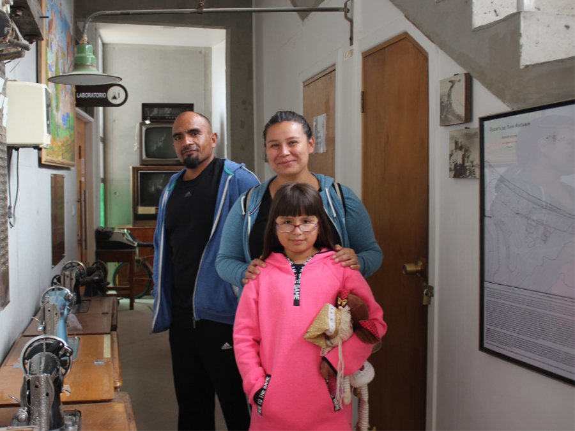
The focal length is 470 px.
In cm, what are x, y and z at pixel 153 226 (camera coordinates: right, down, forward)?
(-182, 15, 634)

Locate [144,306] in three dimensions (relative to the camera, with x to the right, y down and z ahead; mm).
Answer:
(-1838, 1171, 6016)

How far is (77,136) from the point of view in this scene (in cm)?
494

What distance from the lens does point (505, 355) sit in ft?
4.98

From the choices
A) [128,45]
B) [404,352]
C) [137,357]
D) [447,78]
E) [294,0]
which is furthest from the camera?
[128,45]

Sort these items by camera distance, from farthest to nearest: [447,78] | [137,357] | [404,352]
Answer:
[137,357]
[404,352]
[447,78]

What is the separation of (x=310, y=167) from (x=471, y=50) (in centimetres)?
192

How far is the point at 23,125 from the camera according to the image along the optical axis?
196 centimetres

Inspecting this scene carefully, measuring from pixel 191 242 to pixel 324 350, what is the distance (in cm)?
95

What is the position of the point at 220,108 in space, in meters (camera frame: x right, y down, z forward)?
(-0.86, -1.37, 6.01)

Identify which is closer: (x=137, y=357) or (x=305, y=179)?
(x=305, y=179)

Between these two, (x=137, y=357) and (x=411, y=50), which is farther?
(x=137, y=357)

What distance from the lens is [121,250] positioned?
5.50 m

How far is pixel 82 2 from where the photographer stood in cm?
454

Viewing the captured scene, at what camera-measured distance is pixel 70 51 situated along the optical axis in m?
4.03

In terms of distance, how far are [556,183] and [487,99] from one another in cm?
42

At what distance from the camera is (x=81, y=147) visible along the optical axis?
520 centimetres

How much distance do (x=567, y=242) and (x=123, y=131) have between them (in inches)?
256

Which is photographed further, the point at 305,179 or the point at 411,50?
the point at 411,50

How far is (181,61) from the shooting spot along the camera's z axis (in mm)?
6969

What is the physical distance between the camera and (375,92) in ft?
7.91

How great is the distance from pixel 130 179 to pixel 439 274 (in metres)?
5.73

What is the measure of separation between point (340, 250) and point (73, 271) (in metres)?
2.15
